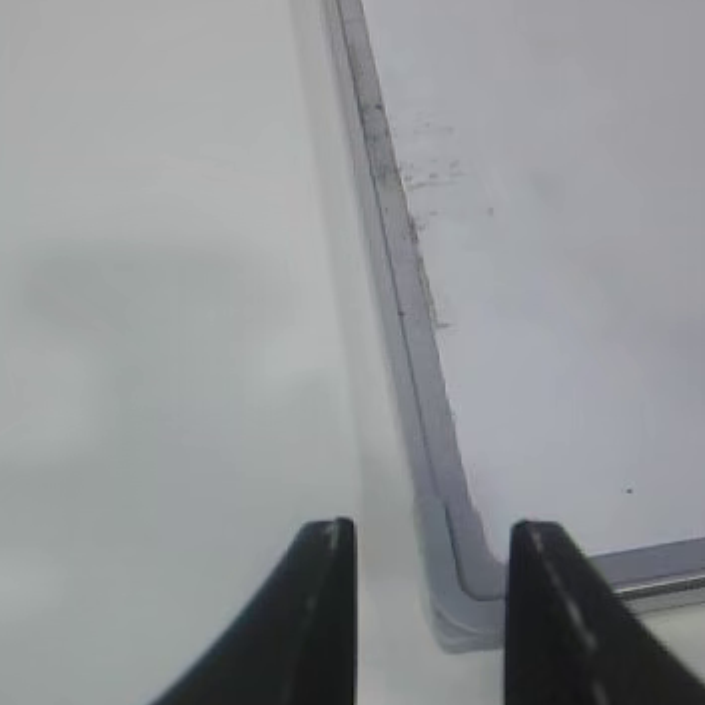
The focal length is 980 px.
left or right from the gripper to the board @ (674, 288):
Right.
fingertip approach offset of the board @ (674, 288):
9.6 in.
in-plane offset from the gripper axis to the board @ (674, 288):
3.6 in to the right / 1.6 in down.
